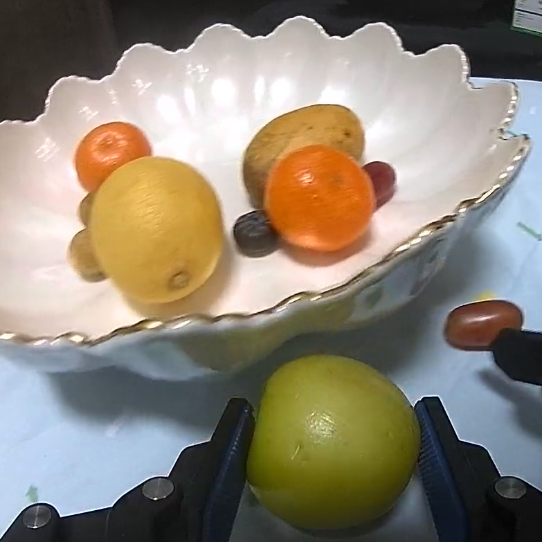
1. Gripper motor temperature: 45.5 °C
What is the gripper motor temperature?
The gripper motor temperature is 45.5 °C.
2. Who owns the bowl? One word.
Unknown
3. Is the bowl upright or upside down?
The bowl is upright.
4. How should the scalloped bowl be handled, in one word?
Carefully
5. Estimate the camera's range to the green round fruit @ <335, 443>.
About 3.6 inches.
6. how far apart the green round fruit @ <335, 443> and the lemon @ <158, 228>
About 3.7 inches.
